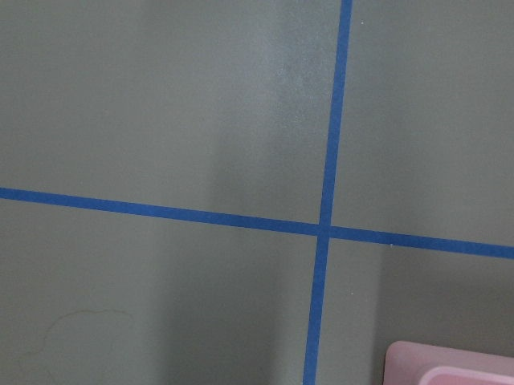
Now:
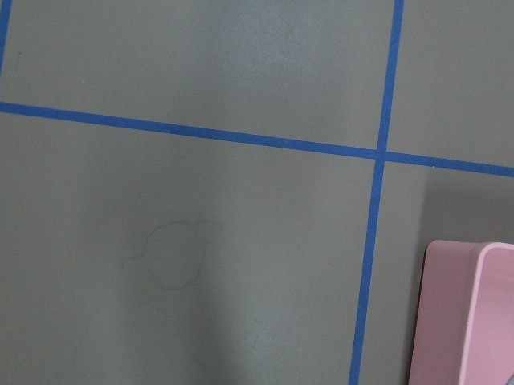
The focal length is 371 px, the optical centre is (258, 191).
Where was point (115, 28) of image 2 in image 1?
[33, 97]
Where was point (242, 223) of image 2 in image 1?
[157, 314]
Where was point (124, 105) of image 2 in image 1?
[35, 177]
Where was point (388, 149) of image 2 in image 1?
[333, 223]
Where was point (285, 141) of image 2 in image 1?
[209, 215]
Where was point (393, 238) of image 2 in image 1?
[343, 337]
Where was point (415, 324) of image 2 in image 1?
out of view
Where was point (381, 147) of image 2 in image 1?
[325, 220]
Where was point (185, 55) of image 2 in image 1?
[103, 122]
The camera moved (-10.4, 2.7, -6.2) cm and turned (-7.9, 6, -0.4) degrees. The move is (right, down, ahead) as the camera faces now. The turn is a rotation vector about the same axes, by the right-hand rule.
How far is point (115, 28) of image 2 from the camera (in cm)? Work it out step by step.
Match in image 1: (33, 97)
Lens distortion: small
With the camera's turn undone = (33, 97) rotated by (7.9, -6, 0.4) degrees = (-36, 29)
Parallax in x = -36 − 115 = -151 px
Pixels from centre = -36 − 258 = -294 px
Depth = (focal length × move right − pixels from centre × move ahead) ÷ parallax = (371 × (-10.4) − (-294) × (-6.2)) ÷ (-151) = (-3858.4 − 1822.8) ÷ (-151) = -5681.2 ÷ (-151) = 37.6 cm
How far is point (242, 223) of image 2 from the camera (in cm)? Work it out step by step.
Match in image 1: (157, 314)
Lens distortion: small
With the camera's turn undone = (157, 314) rotated by (7.9, -6, 0.4) degrees = (118, 262)
Parallax in x = 118 − 242 = -124 px
Pixels from centre = 118 − 258 = -140 px
Depth = (focal length × move right − pixels from centre × move ahead) ÷ parallax = (371 × (-10.4) − (-140) × (-6.2)) ÷ (-124) = (-3858.4 − 868) ÷ (-124) = -4726.4 ÷ (-124) = 38.1 cm
